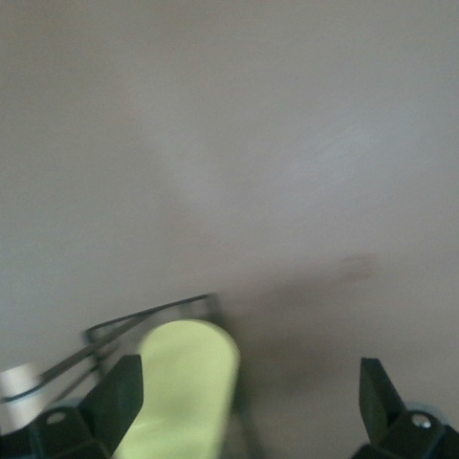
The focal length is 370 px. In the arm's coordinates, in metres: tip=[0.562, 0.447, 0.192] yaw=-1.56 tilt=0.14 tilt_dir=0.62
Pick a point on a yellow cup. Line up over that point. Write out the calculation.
Yellow cup: at (180, 392)
Spot straight below the gripper: (282, 292)
Error right in the image ≈ -0.048 m
Error up in the image ≈ -0.031 m
Image right, in the arm's axes = (cos(yaw), sin(yaw)) = (cos(-1.56), sin(-1.56)) = (0.011, -1.000)
Image up, in the arm's axes = (-sin(yaw), cos(yaw)) = (1.000, 0.011)
Move = error right × image right + error up × image up = -0.048 × (0.011, -1.000) + (-0.031) × (1.000, 0.011) = (-0.032, 0.048) m
Goal = tip + move = (0.562, 0.447) + (-0.032, 0.048) = (0.530, 0.495) m
Distance to move = √((-0.032)² + 0.048²) = 0.058 m
Lined up before the move (within 0.02 m)? 0.058 ≥ 0.02, so no
